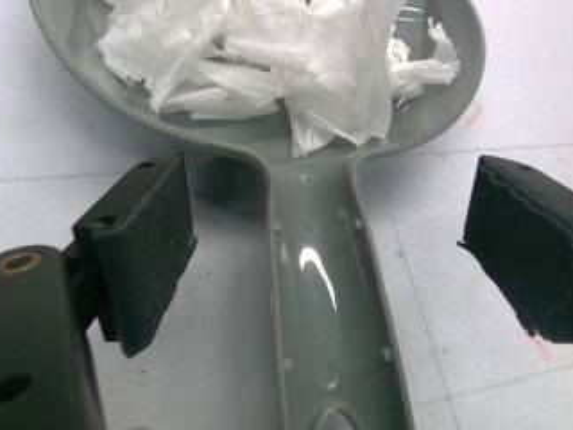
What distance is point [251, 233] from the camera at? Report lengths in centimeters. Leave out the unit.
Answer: 14
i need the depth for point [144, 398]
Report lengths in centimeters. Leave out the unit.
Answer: 11
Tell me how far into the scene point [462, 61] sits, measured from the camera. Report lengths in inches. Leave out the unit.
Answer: 6
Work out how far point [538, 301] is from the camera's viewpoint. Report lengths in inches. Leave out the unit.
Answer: 3
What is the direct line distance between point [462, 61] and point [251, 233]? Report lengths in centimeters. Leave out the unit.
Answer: 11
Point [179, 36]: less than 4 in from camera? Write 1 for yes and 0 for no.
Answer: 0
